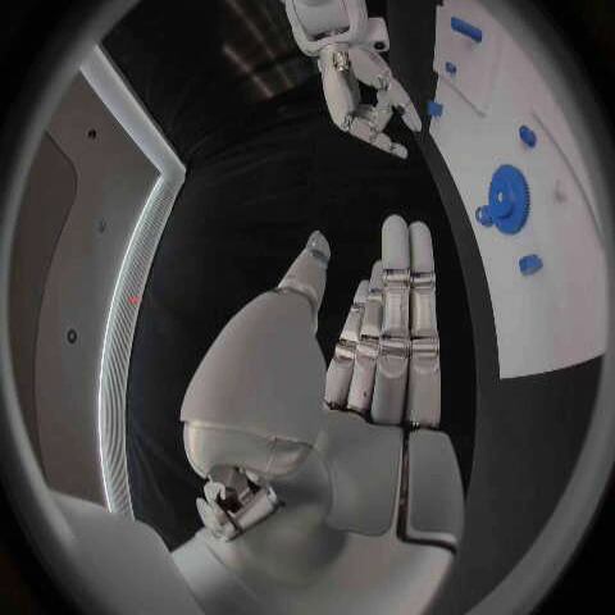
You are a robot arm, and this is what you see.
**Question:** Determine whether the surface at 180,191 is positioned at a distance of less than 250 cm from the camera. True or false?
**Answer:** True.

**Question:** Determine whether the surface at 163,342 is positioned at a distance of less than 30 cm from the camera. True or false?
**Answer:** False.

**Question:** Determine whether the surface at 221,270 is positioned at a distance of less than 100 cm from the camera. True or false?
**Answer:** True.

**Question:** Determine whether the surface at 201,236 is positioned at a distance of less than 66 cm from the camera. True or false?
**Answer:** False.

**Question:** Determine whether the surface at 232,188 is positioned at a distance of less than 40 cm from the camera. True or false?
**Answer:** False.

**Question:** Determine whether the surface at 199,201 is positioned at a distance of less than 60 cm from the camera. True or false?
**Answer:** False.

